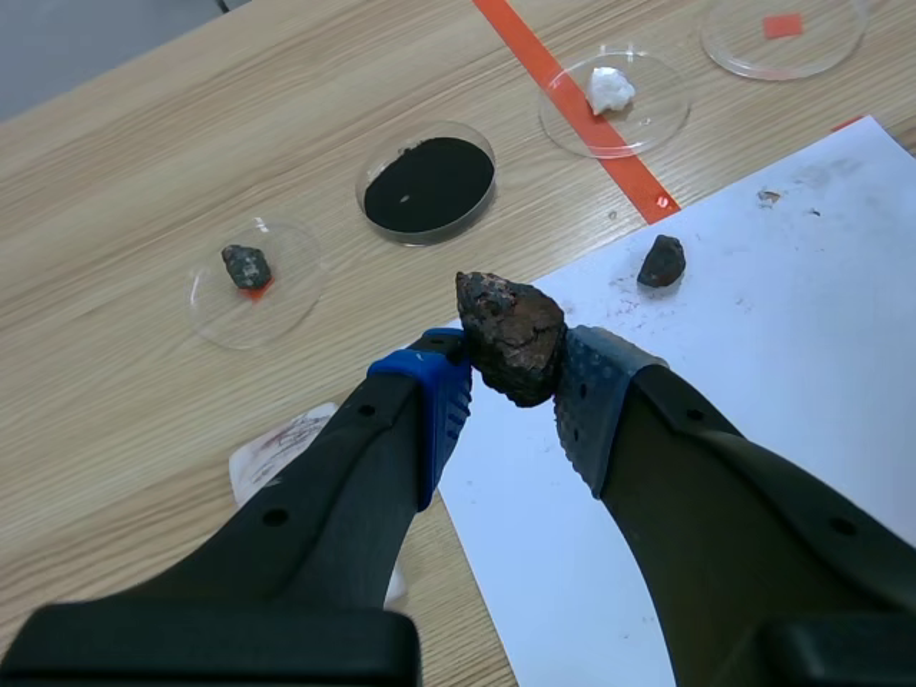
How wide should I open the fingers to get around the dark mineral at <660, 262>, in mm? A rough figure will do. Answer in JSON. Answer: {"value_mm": 20}
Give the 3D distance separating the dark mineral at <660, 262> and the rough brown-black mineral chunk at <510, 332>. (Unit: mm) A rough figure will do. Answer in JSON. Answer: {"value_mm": 177}
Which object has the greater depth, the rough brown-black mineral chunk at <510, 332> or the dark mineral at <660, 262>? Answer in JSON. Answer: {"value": "dark mineral"}
